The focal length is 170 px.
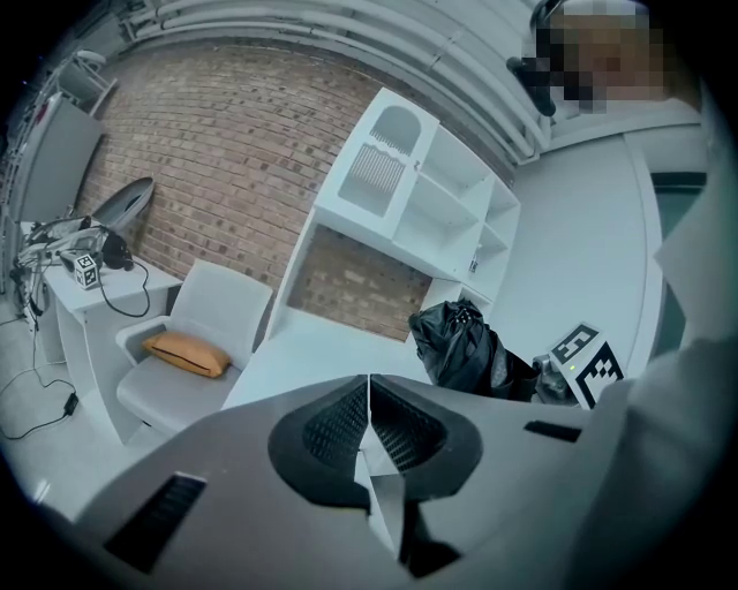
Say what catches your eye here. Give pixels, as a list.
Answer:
- orange cushion [190,354]

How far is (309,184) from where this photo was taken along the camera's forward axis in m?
0.779

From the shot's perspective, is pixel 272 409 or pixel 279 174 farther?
pixel 279 174

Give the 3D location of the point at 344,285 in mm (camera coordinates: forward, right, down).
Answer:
(916, -135, -37)

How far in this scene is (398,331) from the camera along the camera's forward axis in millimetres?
1067

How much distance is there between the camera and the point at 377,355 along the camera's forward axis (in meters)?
0.847

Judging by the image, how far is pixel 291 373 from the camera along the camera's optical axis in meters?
0.457

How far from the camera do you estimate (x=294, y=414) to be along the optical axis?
0.197 ft

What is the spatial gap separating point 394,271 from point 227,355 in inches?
37.95

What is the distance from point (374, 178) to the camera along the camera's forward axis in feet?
1.860

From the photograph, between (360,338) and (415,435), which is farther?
(360,338)

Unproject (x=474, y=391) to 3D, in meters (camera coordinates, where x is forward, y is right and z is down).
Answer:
(0.139, 0.100, 0.095)

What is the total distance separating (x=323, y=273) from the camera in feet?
2.868

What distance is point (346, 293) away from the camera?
0.927 m

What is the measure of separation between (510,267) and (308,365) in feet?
4.746

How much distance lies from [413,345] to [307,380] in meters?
0.615

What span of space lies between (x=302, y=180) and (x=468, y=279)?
0.966 m

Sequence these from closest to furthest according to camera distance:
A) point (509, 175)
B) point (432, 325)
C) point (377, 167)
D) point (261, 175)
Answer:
point (432, 325) < point (377, 167) < point (261, 175) < point (509, 175)
